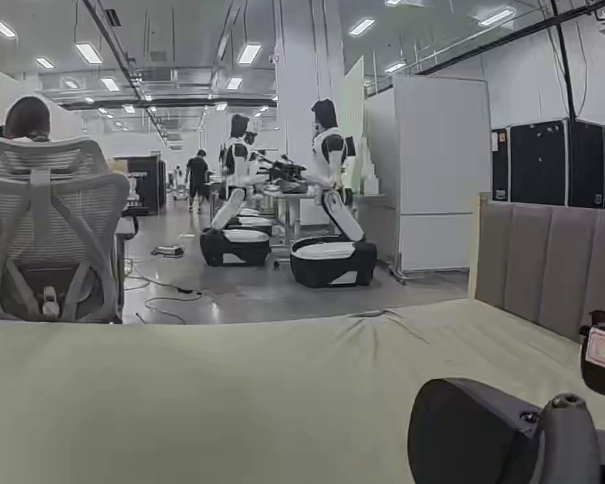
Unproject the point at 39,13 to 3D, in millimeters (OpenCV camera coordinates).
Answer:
(-4837, -4413, 5164)

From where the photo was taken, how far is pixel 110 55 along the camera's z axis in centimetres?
662.1

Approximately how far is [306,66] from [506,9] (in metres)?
5.209

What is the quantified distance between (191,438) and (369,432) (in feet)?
0.994

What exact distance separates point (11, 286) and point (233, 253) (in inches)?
108.91

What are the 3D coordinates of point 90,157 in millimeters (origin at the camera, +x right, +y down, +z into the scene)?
(-578, -229, 920)

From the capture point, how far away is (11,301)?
3.147ft

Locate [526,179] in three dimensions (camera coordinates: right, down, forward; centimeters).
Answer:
(258.6, -61.4, 393.7)

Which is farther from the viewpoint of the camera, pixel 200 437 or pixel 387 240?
pixel 387 240

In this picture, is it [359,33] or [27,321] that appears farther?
[359,33]

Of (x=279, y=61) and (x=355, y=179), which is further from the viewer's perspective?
(x=279, y=61)

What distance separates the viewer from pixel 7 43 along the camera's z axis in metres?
5.263

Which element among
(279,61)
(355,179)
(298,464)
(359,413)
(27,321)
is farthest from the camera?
(279,61)

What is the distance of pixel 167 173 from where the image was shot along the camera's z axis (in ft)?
22.534

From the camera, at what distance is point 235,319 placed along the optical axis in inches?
94.03

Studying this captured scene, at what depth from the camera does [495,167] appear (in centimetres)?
447.6

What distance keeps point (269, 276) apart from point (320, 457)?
2.867 meters

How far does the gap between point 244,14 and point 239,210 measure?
464.2 cm

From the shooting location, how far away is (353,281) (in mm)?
3114

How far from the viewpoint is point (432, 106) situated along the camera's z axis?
3091 millimetres

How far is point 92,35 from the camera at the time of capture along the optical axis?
19.538ft

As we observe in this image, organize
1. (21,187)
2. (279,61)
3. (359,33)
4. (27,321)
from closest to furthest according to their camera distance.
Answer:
1. (21,187)
2. (27,321)
3. (279,61)
4. (359,33)

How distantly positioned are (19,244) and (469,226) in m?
3.382
